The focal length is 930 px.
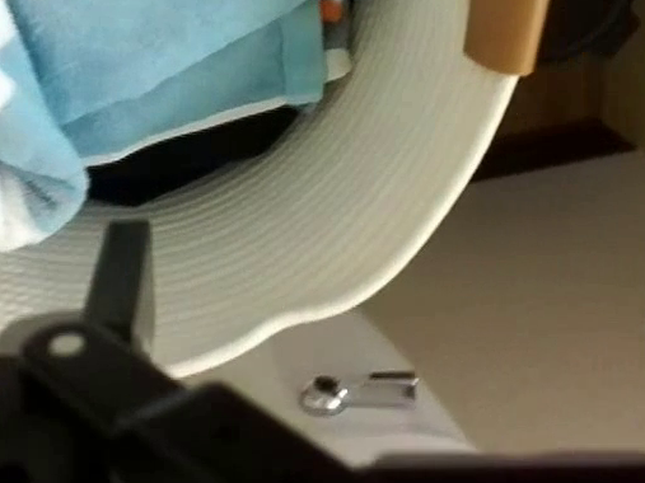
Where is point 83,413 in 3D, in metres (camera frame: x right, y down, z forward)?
(-0.026, 0.019, 0.103)

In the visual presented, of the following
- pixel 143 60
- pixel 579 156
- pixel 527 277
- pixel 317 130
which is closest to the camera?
pixel 143 60

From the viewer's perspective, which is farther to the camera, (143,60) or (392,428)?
(392,428)

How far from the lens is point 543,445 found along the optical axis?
0.91 meters

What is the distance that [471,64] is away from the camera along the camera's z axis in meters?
0.47

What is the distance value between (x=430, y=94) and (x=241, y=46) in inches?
4.53

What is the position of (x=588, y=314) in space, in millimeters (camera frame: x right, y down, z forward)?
(291, 79, 1073)

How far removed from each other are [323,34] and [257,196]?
108 millimetres

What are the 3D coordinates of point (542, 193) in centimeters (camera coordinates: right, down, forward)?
(29.7, -6.7, 130.4)

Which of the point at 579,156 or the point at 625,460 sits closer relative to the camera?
the point at 625,460

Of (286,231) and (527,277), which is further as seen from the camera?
(527,277)

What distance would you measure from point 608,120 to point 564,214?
0.27 metres

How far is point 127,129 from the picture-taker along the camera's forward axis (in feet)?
1.76

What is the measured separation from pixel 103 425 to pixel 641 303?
105.2 centimetres

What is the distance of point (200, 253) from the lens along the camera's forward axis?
565 millimetres

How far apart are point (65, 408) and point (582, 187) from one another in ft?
4.14

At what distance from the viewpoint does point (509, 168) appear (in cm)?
136.9

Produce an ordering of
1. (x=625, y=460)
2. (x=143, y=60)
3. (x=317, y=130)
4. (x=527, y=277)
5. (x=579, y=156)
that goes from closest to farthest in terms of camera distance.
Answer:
1. (x=625, y=460)
2. (x=143, y=60)
3. (x=317, y=130)
4. (x=527, y=277)
5. (x=579, y=156)

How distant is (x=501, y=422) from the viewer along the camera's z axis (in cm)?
93.4

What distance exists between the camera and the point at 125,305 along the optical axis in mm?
128

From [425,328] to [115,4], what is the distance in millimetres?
669

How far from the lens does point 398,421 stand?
59.9cm

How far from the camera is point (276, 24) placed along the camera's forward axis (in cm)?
53.6
